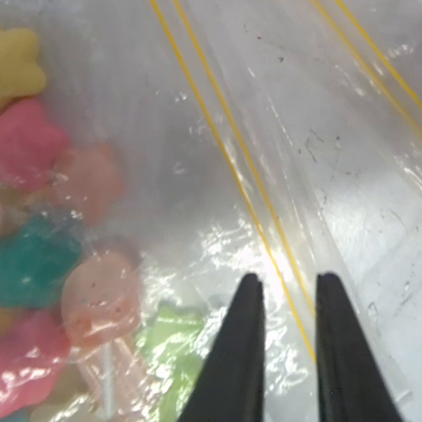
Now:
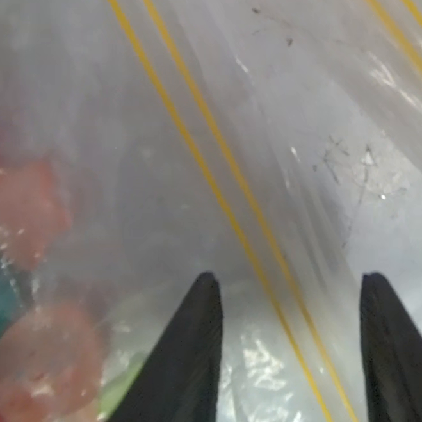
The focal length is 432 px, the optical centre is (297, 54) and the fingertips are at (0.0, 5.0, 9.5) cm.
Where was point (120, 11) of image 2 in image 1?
[168, 35]
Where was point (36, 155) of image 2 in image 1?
[101, 139]
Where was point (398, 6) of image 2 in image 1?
[356, 34]
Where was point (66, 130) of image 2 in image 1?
[125, 120]
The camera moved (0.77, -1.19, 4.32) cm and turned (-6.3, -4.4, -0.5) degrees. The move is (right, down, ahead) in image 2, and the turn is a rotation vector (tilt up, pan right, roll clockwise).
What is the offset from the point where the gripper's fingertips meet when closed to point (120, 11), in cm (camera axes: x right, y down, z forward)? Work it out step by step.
Match in image 1: (168, 35)
Lens distortion: small
Corrected for the turn = (168, 35) rotated by (6.3, 4.4, 0.5) degrees = (203, -13)
Disparity in x = 203 - 120 = 83 px
Pixels from centre = 203 - 297 = -94 px
Depth = (focal length · move right - pixels from centre · move ahead) / disparity = (432 · 0.77 - (-94) · 4.32) / 83 = (332.64 - (-406.08)) / 83 = 738.72 / 83 = 8.9 cm
Right of the camera = (x - centre x) · depth / focal length = (120 - 297) · 8.9 / 432 = -3.6 cm
Down from the camera = (y - centre y) · depth / focal length = (11 - 54) · 8.9 / 432 = -0.9 cm
From the fingertips = (right, down, depth) - fingertips = (-3.6, -0.9, 8.9) - (0.0, 5.0, 9.5) = (-3.6, -5.9, -0.6) cm
Between the fingers? no
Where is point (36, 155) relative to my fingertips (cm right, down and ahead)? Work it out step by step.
Match in image 1: (101, 139)
Lens distortion: small
Corrected for the turn = (101, 139) rotated by (6.3, 4.4, 0.5) degrees = (142, 87)
Disparity in x = 142 - 36 = 106 px
Pixels from centre = 142 - 297 = -155 px
Depth = (focal length · move right - pixels from centre · move ahead) / disparity = (432 · 0.77 - (-155) · 4.32) / 106 = (332.64 - (-669.6)) / 106 = 1002.24 / 106 = 9.5 cm
Right of the camera = (x - centre x) · depth / focal length = (36 - 297) · 9.5 / 432 = -5.7 cm
Down from the camera = (y - centre y) · depth / focal length = (155 - 54) · 9.5 / 432 = 2.2 cm
From the fingertips = (right, down, depth) - fingertips = (-5.7, 2.2, 9.5) - (0.0, 5.0, 9.5) = (-5.7, -2.8, 0.0) cm
Between the fingers? no
